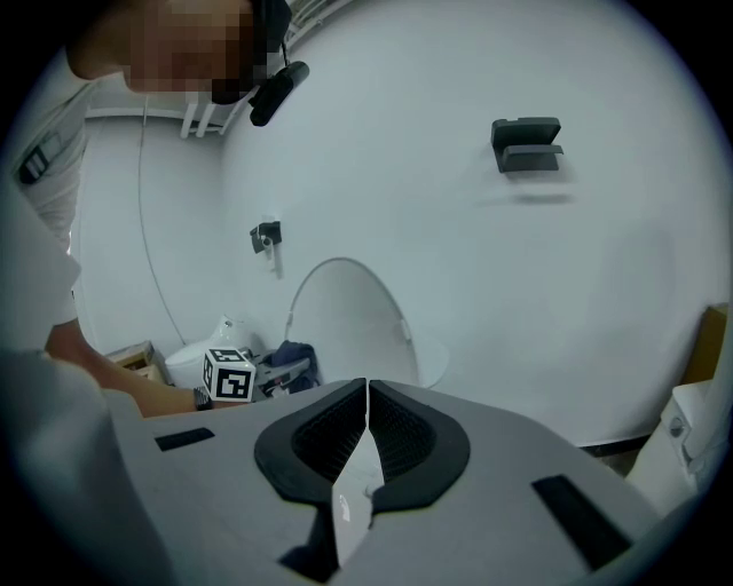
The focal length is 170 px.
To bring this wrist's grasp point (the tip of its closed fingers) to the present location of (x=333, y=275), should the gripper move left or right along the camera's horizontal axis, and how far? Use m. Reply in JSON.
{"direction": "left", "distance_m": 0.063}

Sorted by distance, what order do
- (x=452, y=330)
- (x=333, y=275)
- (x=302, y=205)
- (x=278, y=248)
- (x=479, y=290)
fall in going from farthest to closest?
(x=278, y=248) > (x=302, y=205) > (x=452, y=330) > (x=479, y=290) > (x=333, y=275)

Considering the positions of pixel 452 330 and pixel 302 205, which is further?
pixel 302 205

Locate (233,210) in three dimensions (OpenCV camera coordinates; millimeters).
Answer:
(-1125, -712, 1117)

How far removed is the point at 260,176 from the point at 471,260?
121.8 centimetres

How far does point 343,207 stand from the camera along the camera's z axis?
0.594 m

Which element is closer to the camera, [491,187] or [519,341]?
[491,187]

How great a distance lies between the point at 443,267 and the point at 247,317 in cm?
154.5

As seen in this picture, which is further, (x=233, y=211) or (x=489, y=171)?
(x=233, y=211)

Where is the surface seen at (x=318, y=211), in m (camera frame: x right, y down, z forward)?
(-0.210, -0.352, 0.656)

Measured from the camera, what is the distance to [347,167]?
54.4cm

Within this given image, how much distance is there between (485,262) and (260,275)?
1.201m

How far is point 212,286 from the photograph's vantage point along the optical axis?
1.263 metres

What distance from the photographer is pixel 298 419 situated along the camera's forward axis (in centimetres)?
6.2

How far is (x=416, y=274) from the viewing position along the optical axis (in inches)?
20.20

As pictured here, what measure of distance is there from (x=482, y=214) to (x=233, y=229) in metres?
1.667

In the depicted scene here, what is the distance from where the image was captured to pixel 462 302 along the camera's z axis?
460 millimetres

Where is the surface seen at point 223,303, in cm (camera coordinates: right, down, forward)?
(-137.3, 6.9, 134.5)

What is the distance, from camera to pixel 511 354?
407mm

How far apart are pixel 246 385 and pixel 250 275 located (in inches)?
45.46

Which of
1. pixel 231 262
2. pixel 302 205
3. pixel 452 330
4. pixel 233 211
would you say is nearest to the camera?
pixel 452 330

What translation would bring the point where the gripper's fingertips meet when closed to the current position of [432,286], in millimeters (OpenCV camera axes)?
(191, -82, 390)

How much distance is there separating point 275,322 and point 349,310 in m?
0.955

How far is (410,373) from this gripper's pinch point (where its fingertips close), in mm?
189

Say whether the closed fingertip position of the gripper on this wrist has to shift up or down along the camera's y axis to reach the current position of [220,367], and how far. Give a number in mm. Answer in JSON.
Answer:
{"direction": "down", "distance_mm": 53}

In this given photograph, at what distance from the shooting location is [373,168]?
0.498 m

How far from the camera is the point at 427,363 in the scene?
30.1cm
